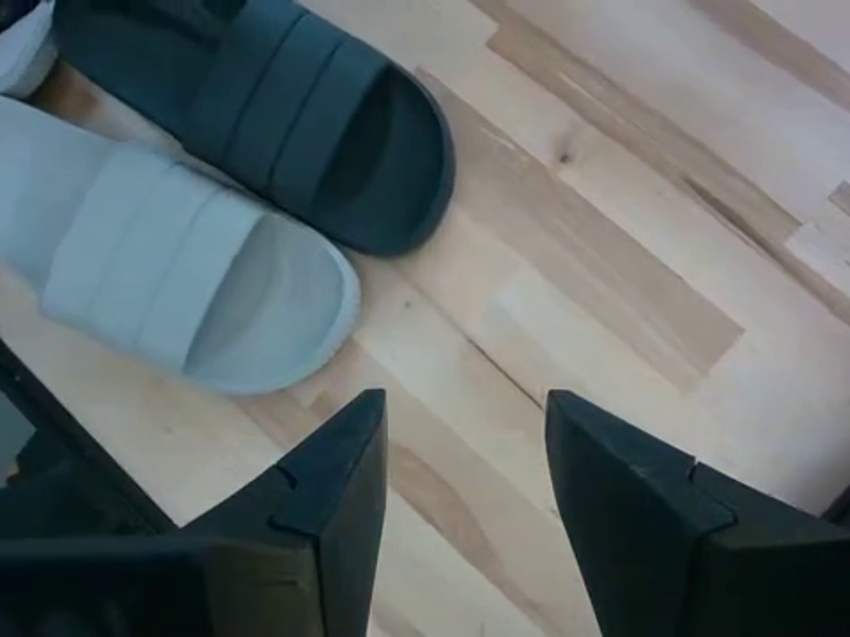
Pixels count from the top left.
Please say if the grey-green slide at pixel [199, 282] is on the left or right of the tool. Left.
Distance of the grey-green slide at pixel [199, 282] from the lens? Roughly is fine. 0.26 meters.
